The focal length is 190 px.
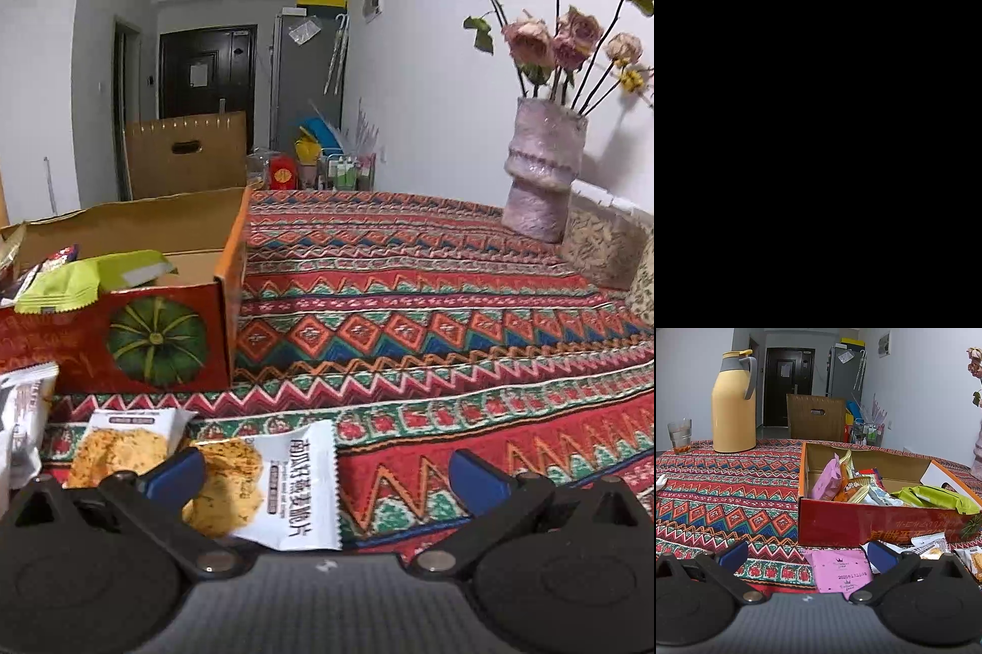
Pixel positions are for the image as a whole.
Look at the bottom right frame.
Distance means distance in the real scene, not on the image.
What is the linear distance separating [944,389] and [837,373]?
6.801 ft

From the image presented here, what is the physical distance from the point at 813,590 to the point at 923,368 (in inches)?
66.31

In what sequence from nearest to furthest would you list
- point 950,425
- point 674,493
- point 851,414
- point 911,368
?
1. point 674,493
2. point 950,425
3. point 911,368
4. point 851,414

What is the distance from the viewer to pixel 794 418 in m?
1.06

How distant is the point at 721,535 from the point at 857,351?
3.28 m

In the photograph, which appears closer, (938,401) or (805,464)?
(805,464)

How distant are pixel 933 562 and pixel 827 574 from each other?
109mm

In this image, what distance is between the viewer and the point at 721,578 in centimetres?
6.6

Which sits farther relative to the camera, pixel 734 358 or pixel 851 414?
pixel 851 414

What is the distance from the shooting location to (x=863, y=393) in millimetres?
2617

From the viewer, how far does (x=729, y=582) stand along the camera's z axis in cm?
6.4

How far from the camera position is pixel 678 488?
0.30 meters

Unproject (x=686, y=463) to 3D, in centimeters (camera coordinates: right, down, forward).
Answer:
(-35.2, -7.6, 40.7)

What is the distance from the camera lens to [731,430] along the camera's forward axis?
1.535ft

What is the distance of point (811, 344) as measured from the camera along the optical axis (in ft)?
11.61

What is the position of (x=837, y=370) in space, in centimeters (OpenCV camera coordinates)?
(31.3, -190.4, 252.4)

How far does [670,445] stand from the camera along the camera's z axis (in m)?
2.36
